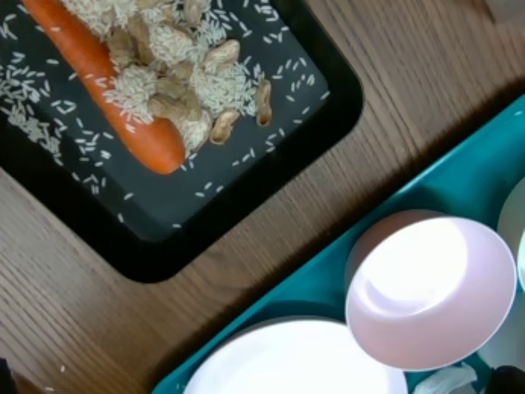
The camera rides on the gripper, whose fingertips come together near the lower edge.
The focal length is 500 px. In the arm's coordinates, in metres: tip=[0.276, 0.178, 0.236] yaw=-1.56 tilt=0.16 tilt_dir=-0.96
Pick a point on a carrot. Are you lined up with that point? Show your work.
Carrot: at (155, 146)
Spot straight below the gripper: (200, 131)
Gap right in the picture ≈ -0.028 m
Gap up in the picture ≈ -0.005 m
Picture right, in the arm's axes = (cos(yaw), sin(yaw)) = (cos(-1.56), sin(-1.56)) = (0.011, -1.000)
Picture up, in the arm's axes = (-sin(yaw), cos(yaw)) = (1.000, 0.011)
Move = gap right · picture right + gap up · picture up = -0.028 · (0.011, -1.000) + (-0.005) · (1.000, 0.011) = (-0.005, 0.028) m
New position = tip + move = (0.276, 0.178) + (-0.005, 0.028) = (0.271, 0.206) m
Distance to move = √((-0.005)² + 0.028²) = 0.028 m
Lined up (within 0.02 m)? 0.028 ≥ 0.02, so no
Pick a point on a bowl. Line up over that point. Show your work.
Bowl: at (428, 264)
Spot straight below the gripper: (200, 131)
Gap right in the picture ≈ 0.169 m
Gap up in the picture ≈ -0.104 m
Picture right, in the arm's axes = (cos(yaw), sin(yaw)) = (cos(-1.56), sin(-1.56)) = (0.011, -1.000)
Picture up, in the arm's axes = (-sin(yaw), cos(yaw)) = (1.000, 0.011)
Move = gap right · picture right + gap up · picture up = 0.169 · (0.011, -1.000) + (-0.104) · (1.000, 0.011) = (-0.102, -0.170) m
New position = tip + move = (0.276, 0.178) + (-0.102, -0.170) = (0.174, 0.008) m
Distance to move = √((-0.102)² + (-0.170)²) = 0.198 m
Already lined up (within 0.02 m)? 0.198 ≥ 0.02, so no
